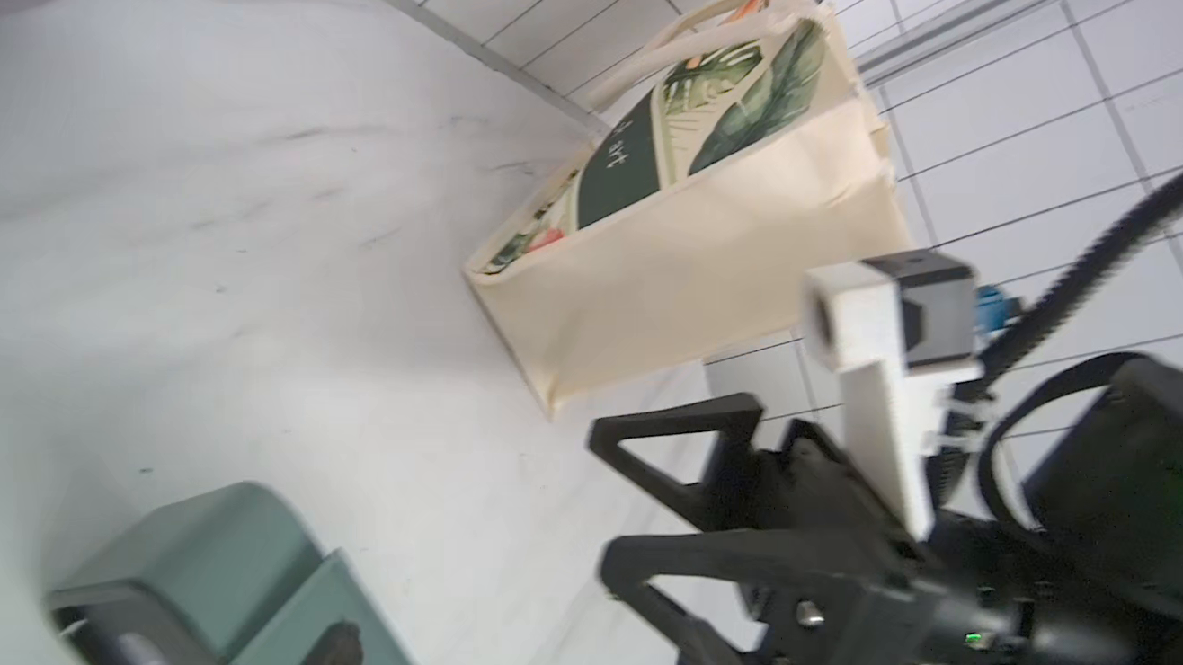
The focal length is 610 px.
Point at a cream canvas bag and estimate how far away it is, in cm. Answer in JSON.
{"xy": [649, 262], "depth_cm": 39.3}
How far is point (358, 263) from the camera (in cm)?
37.0
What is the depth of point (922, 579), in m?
0.180
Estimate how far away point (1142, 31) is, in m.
0.570
